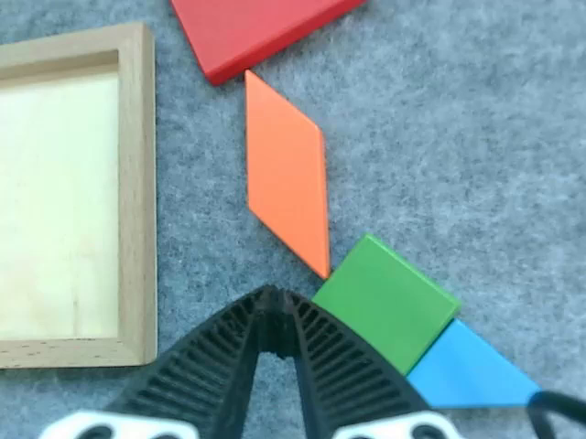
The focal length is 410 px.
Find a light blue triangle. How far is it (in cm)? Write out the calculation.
Position in the image: (467, 370)
Opposite edges: (455, 407), (499, 354)
Span in pixels = √((499 - 455)² + (407 - 354)²) = 69 px
Real span ≈ 1.9 cm
Distance = focal length × real span / span in pixels = 410 × 1.9 / 69 = 11.3 cm
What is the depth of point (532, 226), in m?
0.129
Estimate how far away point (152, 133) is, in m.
0.154
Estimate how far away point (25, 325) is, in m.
0.150
